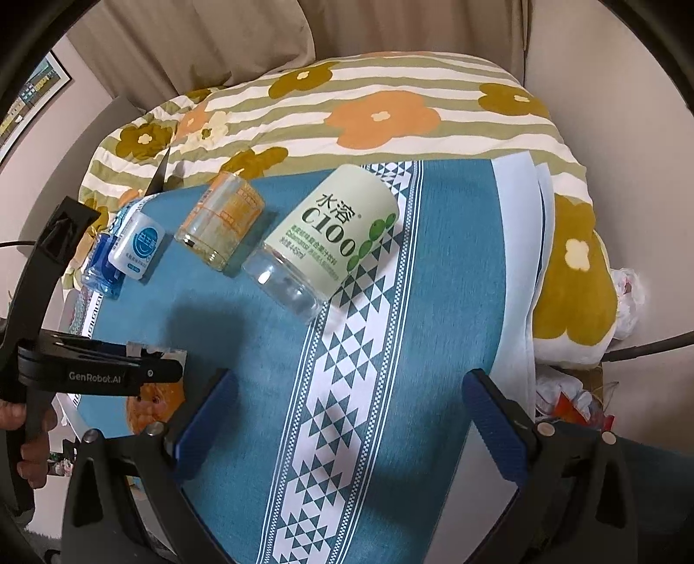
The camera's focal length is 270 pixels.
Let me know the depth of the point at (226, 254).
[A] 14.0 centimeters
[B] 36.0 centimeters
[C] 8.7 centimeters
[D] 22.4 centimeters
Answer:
[D]
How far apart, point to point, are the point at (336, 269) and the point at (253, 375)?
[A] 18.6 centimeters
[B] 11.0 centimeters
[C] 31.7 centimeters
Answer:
[B]
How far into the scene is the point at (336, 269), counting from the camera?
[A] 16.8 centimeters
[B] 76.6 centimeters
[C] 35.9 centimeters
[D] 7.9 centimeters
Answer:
[A]
